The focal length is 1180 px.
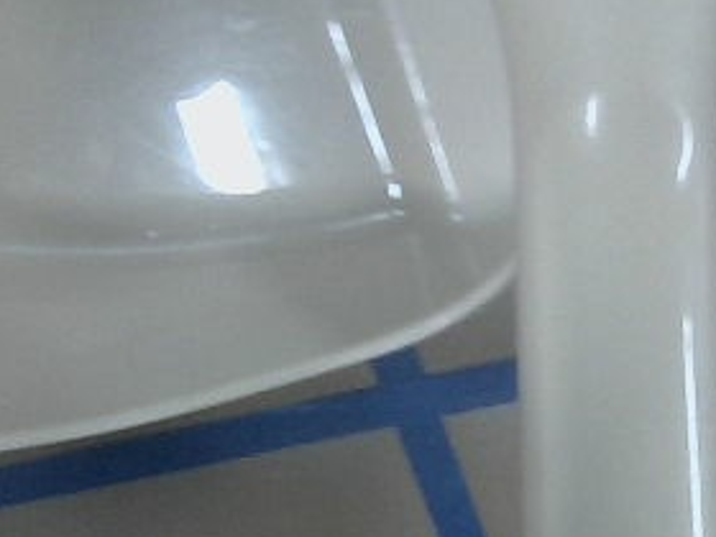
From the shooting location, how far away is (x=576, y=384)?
12.4 centimetres

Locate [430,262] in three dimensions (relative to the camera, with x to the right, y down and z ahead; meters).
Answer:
(0.013, -0.001, 0.209)

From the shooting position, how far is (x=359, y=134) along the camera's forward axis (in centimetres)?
20.9

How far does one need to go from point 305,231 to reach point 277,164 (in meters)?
0.013

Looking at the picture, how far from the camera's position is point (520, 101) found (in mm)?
128

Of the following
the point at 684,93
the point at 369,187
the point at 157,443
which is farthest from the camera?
the point at 157,443

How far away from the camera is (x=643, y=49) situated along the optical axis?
121 millimetres

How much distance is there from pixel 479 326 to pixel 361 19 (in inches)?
2.38

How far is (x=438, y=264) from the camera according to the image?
0.207 m

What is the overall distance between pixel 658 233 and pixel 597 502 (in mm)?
29

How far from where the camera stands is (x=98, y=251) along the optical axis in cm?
22.9

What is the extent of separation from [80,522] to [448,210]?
0.111 metres

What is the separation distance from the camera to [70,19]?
0.210 m

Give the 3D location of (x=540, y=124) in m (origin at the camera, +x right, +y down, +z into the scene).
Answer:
(0.019, -0.016, 0.126)

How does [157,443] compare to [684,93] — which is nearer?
[684,93]

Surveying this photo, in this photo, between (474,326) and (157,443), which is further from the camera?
(157,443)

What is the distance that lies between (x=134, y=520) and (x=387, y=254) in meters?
0.088

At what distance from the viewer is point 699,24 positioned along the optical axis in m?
0.121

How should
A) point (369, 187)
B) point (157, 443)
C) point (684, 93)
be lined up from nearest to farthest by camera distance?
1. point (684, 93)
2. point (369, 187)
3. point (157, 443)

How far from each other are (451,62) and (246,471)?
97 mm

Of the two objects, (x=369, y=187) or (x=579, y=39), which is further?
(x=369, y=187)

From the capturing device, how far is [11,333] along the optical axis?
0.242m

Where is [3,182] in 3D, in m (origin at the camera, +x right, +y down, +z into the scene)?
(-0.063, -0.015, 0.227)
